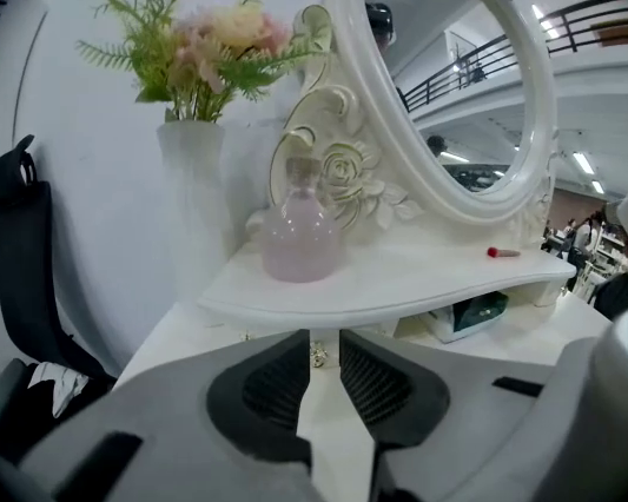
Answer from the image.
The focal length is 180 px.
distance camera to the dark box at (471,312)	0.188 m
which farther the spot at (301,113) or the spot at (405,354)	The spot at (301,113)
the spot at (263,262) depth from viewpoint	0.171 m
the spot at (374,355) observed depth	0.068 m
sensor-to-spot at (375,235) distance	0.247 m
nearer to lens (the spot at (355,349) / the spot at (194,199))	The spot at (355,349)
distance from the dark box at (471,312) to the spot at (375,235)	0.180 m
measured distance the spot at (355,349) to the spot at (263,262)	0.119 m
